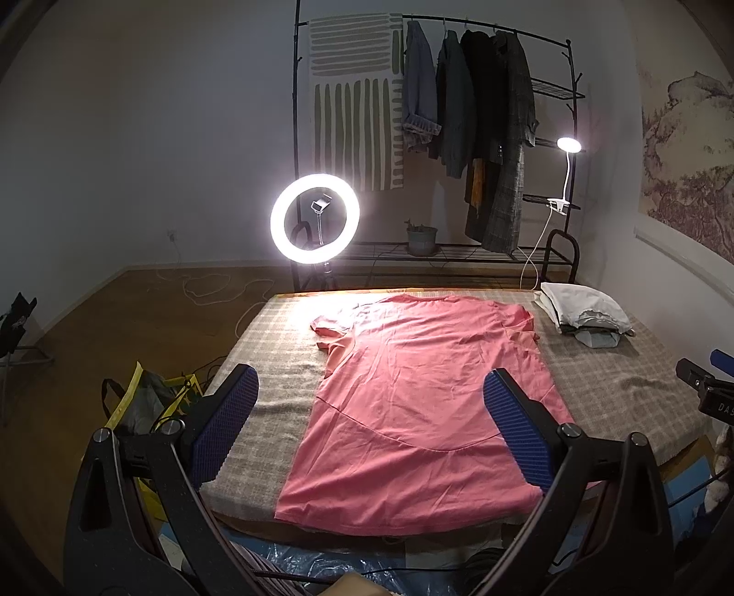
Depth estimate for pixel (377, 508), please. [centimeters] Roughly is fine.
27 cm.
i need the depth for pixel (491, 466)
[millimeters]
308 mm.
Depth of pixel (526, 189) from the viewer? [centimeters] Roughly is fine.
146 cm.
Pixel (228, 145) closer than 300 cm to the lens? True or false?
True.
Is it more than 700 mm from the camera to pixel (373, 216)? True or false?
True.
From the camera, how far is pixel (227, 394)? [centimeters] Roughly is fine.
9 cm.
